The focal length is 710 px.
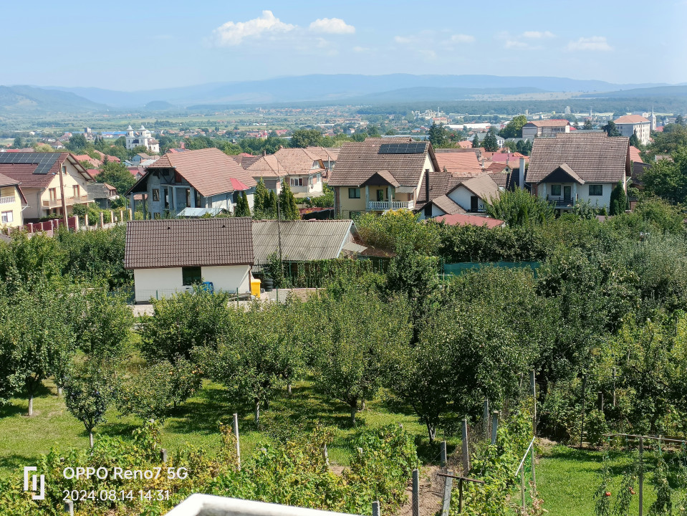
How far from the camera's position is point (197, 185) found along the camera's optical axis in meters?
50.5

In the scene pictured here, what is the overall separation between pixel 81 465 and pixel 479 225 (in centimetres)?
3204

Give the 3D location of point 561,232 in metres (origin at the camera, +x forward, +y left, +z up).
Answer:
(35.78, -11.04, 1.28)

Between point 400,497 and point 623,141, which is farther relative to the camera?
point 623,141

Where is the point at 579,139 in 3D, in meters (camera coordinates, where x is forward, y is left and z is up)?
(55.59, -18.50, 9.31)

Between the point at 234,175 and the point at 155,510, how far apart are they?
47.3 meters

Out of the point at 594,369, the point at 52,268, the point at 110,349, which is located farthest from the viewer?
the point at 52,268

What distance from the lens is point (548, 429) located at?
17.0 m

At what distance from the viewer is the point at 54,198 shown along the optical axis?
6138 cm

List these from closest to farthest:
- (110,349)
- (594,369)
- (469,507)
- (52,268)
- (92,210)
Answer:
(469,507) < (594,369) < (110,349) < (52,268) < (92,210)

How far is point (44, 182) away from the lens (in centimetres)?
5934

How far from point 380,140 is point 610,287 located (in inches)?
1551

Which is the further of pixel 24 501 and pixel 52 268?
pixel 52 268

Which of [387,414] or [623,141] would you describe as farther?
[623,141]

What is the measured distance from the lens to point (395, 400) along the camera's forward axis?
1780 centimetres

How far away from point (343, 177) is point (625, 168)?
2129 centimetres

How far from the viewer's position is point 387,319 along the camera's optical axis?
64.3 feet

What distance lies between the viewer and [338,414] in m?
19.2

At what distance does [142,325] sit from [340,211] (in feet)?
110

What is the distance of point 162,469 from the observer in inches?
477

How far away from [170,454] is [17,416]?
6.18 meters

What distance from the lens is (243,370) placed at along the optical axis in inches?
690

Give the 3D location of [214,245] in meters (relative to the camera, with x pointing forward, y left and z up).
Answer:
(32.28, 5.88, 0.57)
